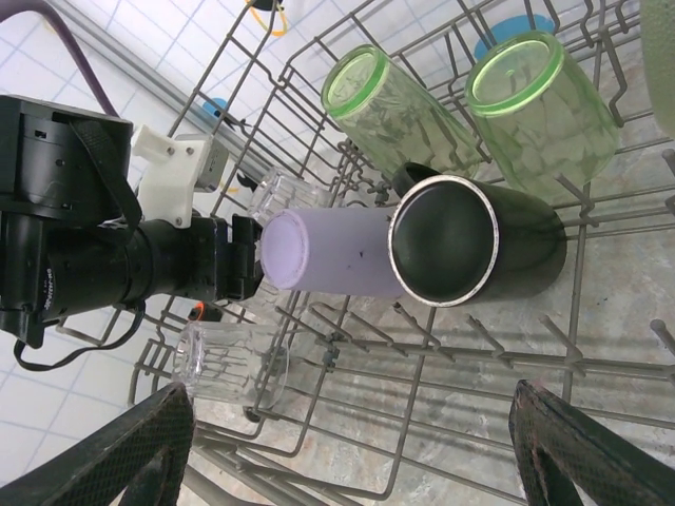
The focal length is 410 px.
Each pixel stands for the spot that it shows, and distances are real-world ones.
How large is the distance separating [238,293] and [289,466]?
0.20 meters

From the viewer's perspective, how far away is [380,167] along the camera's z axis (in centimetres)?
35.8

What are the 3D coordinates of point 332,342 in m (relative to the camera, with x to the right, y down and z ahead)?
(-0.009, 0.090, 0.420)

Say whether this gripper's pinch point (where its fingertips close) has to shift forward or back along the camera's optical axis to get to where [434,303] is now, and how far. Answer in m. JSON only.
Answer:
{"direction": "forward", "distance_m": 0.154}

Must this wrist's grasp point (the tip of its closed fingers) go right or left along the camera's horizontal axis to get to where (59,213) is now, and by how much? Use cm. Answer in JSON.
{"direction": "left", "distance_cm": 15.3}

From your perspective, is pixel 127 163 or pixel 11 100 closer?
pixel 11 100

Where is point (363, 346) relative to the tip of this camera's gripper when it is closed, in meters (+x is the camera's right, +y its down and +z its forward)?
(0.018, 0.050, 0.285)

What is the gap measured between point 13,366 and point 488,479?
2.261 ft

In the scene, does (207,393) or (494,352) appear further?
(207,393)

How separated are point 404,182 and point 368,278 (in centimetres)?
8.4

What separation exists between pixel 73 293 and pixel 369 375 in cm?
25.5

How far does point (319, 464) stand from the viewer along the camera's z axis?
0.38m

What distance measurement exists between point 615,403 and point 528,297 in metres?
0.10

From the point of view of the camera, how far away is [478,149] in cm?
37.3

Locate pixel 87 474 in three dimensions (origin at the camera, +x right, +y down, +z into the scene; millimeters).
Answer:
(-37, 32, 59)

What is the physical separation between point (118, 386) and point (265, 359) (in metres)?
0.44

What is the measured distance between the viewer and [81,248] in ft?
0.79

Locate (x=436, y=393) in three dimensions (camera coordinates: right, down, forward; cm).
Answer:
(7.7, 11.4, 33.6)

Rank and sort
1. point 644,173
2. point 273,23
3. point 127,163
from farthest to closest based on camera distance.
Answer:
point 273,23, point 644,173, point 127,163

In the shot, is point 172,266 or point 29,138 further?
point 172,266

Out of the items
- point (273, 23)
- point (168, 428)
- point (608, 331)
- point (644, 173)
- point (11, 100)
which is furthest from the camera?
point (273, 23)

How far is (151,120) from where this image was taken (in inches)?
29.98

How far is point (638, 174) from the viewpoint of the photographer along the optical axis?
1.002ft

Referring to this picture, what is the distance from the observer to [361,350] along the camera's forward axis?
1.368 ft

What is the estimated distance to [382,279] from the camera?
0.34 meters

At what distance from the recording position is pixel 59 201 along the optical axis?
0.22 meters

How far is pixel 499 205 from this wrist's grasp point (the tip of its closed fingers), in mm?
173
